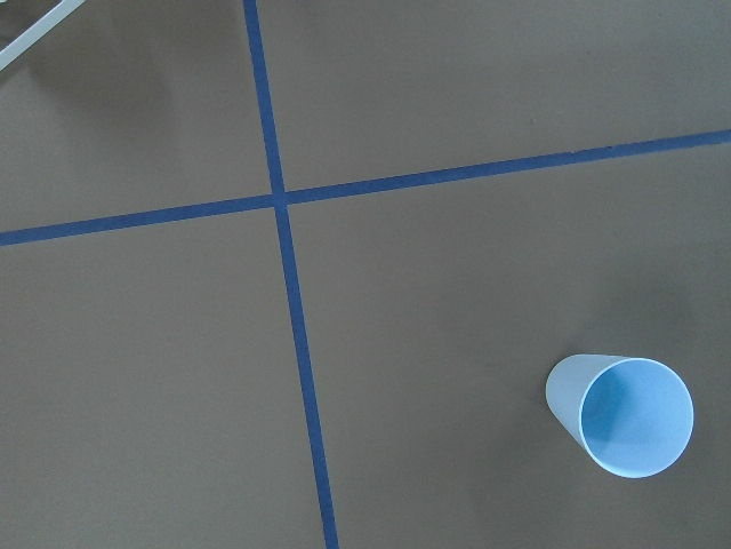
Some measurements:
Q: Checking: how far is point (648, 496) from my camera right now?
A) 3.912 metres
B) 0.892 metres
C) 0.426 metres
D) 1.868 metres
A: C) 0.426 metres
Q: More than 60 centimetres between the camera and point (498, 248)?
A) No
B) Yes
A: A) No
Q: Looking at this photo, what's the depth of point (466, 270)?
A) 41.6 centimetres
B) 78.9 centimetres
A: A) 41.6 centimetres
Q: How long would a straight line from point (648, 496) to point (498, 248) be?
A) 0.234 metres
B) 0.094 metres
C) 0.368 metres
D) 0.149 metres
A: A) 0.234 metres
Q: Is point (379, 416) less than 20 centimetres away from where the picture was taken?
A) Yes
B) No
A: B) No
